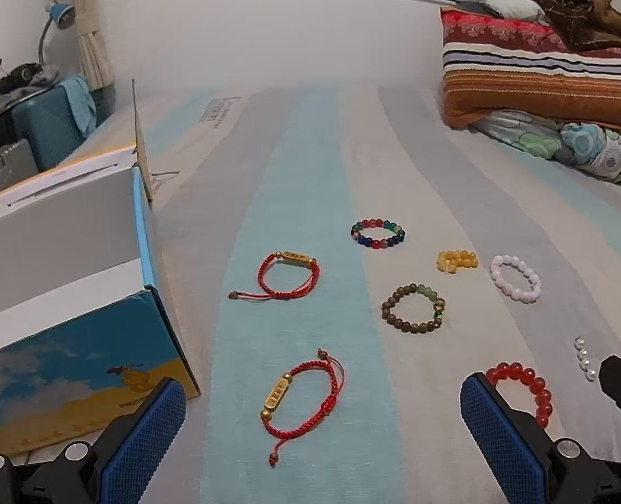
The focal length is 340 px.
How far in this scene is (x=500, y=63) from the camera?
75.2 cm

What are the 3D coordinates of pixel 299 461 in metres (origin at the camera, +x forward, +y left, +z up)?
(0.205, 0.009, -0.145)

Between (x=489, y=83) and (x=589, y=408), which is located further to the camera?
(x=489, y=83)

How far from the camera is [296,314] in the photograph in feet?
1.027

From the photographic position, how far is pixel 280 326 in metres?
0.302

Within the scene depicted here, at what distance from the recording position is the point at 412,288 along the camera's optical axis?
33.1 cm

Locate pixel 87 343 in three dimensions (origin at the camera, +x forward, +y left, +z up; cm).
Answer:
(17.0, 13.7, -5.2)

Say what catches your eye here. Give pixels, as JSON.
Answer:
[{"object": "red cord bracelet", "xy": [301, 401]}]

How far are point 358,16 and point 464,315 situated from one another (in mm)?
1196

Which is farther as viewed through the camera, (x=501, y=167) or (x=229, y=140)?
(x=229, y=140)

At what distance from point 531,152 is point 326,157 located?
618 millimetres

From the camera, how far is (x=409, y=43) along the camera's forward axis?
1091 millimetres

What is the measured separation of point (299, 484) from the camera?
19.2 cm

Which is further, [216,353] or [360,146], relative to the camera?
[360,146]

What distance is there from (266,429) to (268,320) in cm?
10.7

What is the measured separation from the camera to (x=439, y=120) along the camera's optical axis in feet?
3.083

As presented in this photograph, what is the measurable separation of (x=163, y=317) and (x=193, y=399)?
93 millimetres

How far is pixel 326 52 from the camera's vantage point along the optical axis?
3.700 feet
